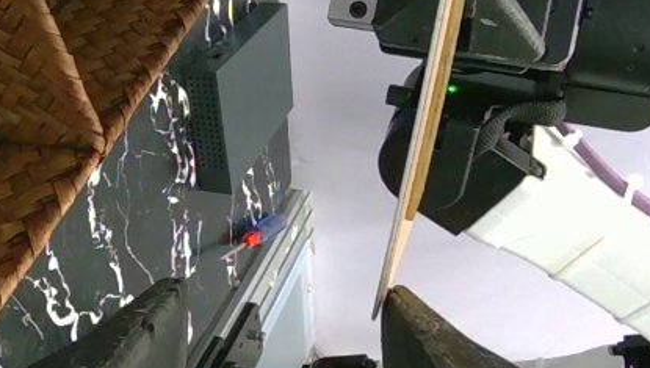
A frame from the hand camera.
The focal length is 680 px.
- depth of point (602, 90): 325mm
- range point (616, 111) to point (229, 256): 358mm
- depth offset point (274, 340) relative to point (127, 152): 339mm
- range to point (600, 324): 781mm
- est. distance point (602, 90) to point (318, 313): 635mm
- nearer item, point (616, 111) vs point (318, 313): point (616, 111)
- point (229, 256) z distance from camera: 595mm
